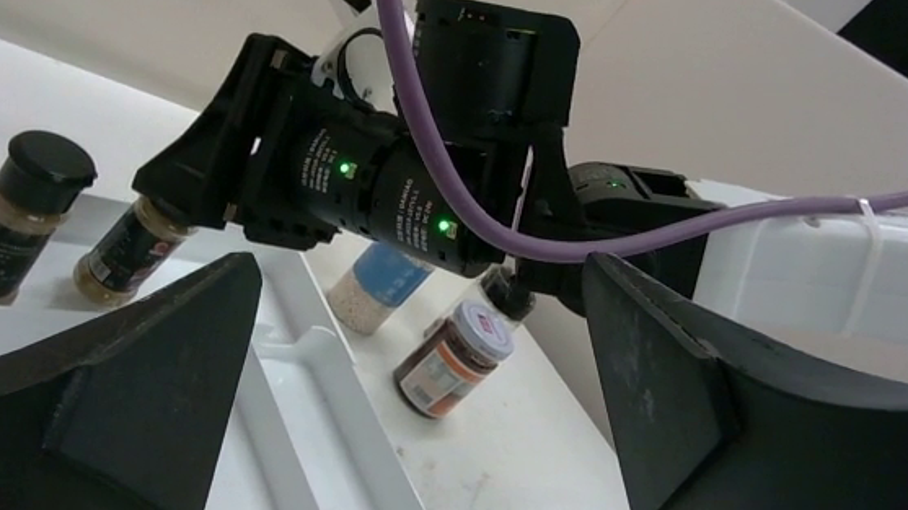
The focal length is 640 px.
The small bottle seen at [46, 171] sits 305 mm from the camera.
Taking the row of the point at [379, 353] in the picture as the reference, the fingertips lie above it.
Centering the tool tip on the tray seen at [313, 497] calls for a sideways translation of 67 mm to the left.
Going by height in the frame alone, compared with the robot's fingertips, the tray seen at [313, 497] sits lower.
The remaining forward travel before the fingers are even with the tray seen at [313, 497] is 15 mm.
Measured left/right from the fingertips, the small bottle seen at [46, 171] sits 185 mm to the left.
